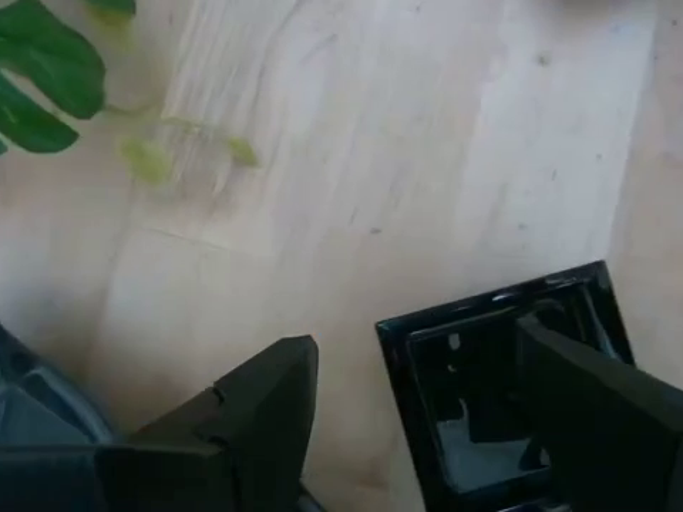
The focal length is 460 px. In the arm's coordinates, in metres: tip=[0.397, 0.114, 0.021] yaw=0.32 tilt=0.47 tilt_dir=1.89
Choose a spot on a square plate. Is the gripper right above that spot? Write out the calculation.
Square plate: pixel (467, 373)
Going straight down, the gripper lands at: (411, 339)
Offset right in the picture ≈ 0.014 m
Offset up in the picture ≈ -0.008 m
Picture right, in the arm's axes = (cos(yaw), sin(yaw)) = (cos(0.32), sin(0.32)) = (0.949, 0.315)
Picture up, in the arm's axes = (-sin(yaw), cos(yaw)) = (-0.315, 0.949)
Move = offset right * picture right + offset up * picture up = 0.014 * (0.949, 0.315) + (-0.008) * (-0.315, 0.949) = (0.016, -0.003) m
Target = tip + move = (0.397, 0.114) + (0.016, -0.003) = (0.413, 0.111) m
Length of the move = sqrt(0.016^2 + (-0.003)^2) = 0.016 m
Lined up (within 0.02 m)? 0.016 < 0.02, so yes
